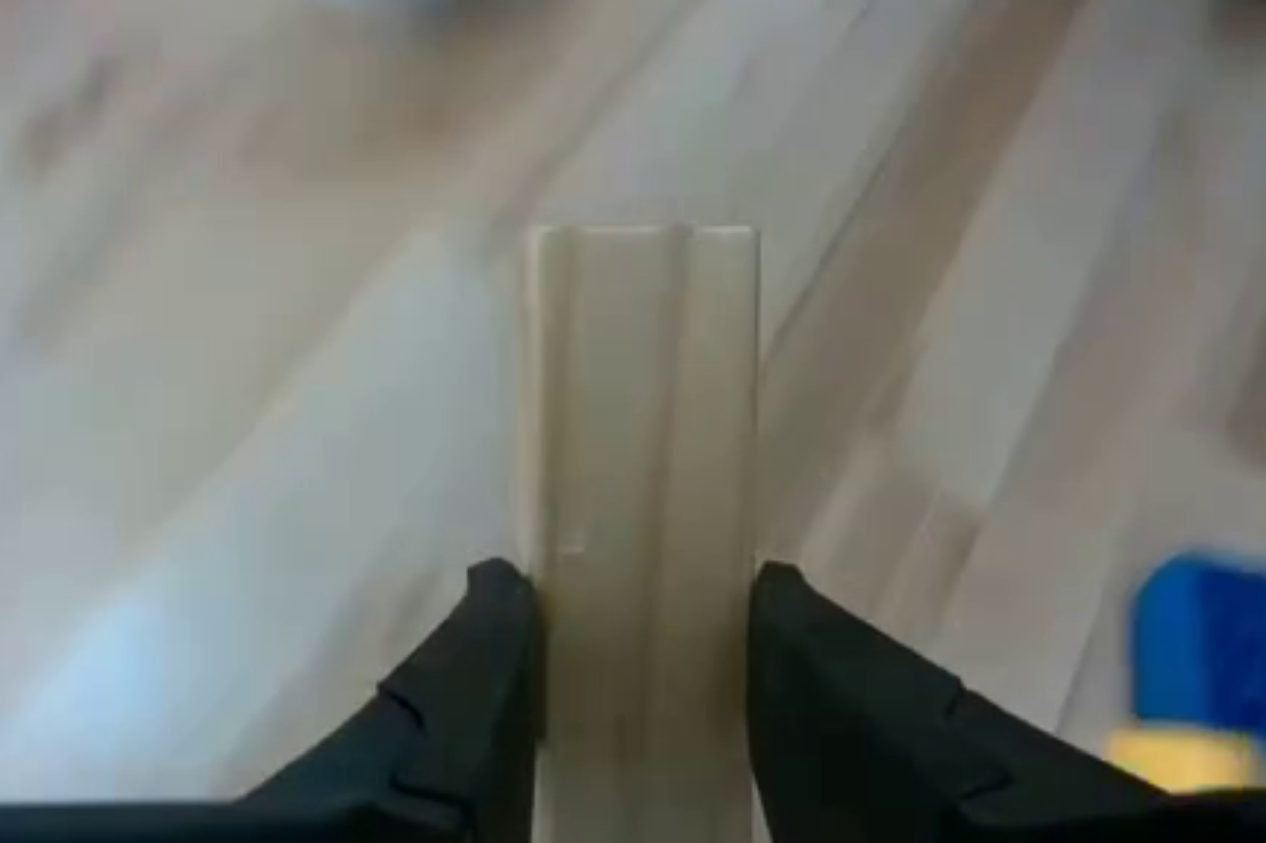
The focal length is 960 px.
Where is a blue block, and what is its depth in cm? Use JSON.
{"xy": [1214, 679], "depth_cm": 24.9}
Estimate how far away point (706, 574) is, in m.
0.099
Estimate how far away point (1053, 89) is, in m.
0.329
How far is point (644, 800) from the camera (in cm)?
9.9
